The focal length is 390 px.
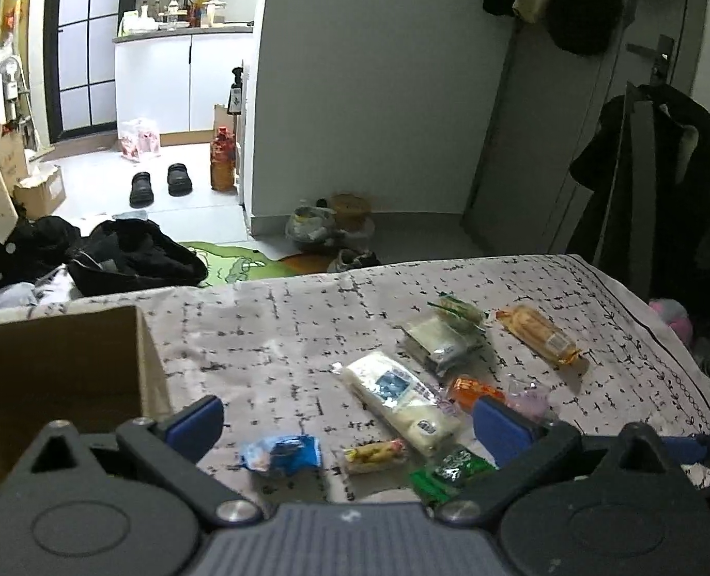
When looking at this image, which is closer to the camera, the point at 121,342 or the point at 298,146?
the point at 121,342

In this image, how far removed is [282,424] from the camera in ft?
1.01

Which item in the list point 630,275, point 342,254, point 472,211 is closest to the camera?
point 630,275

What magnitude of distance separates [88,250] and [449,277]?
34.61 inches

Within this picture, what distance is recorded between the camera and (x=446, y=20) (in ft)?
3.58

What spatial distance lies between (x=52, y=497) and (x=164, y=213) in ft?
5.33

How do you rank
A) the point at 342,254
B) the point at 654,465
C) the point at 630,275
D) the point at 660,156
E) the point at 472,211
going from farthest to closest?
the point at 472,211, the point at 342,254, the point at 630,275, the point at 660,156, the point at 654,465

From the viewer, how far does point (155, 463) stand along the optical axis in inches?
2.68

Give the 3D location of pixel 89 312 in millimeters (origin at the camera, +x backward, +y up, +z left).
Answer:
(-242, -16, 201)

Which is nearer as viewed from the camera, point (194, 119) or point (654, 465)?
point (654, 465)

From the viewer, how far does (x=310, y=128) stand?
1235mm

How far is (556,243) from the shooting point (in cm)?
118.5

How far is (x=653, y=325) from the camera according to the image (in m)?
0.45

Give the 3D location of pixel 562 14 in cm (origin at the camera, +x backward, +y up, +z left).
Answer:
(-82.1, 84.5, -63.1)

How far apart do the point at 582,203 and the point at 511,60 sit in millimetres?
657

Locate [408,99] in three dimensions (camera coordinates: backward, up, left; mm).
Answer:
(-1267, 682, -195)

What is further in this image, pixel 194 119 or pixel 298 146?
pixel 194 119

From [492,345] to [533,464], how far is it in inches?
14.00

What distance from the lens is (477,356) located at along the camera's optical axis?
39.3cm

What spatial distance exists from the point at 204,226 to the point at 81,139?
71.24 inches

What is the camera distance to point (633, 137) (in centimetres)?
46.5

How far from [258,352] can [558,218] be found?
3.781 ft

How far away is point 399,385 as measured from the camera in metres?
0.32
